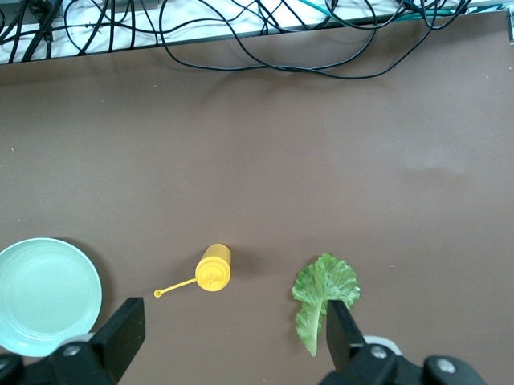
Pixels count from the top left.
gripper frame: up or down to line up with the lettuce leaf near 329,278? down
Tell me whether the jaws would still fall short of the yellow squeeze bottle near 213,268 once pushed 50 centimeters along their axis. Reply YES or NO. NO
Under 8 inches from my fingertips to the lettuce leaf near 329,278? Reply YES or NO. NO
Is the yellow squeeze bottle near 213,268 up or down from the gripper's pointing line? down
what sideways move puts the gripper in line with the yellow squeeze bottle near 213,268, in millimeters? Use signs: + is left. +48
